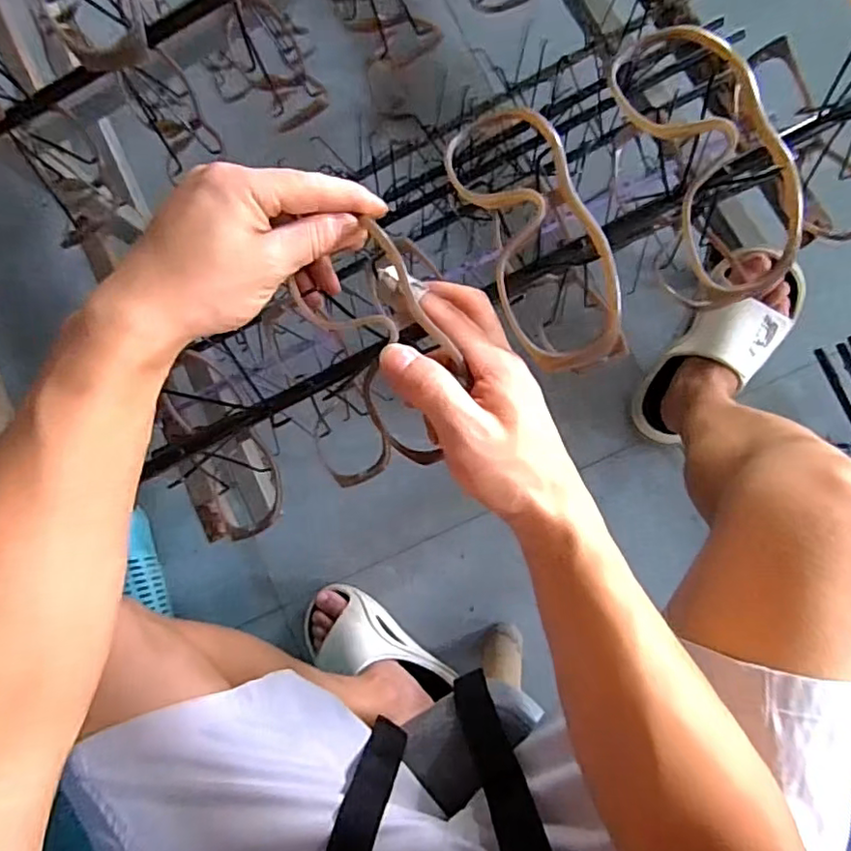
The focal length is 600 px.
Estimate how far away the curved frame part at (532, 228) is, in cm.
29.1
